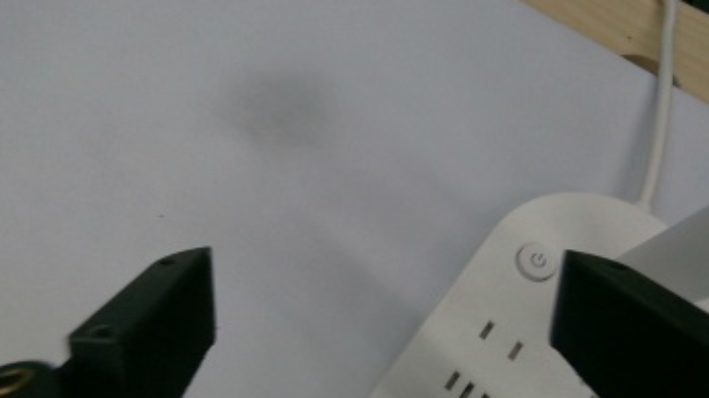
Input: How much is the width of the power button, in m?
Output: about 0.016 m
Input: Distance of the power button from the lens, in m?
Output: about 0.181 m
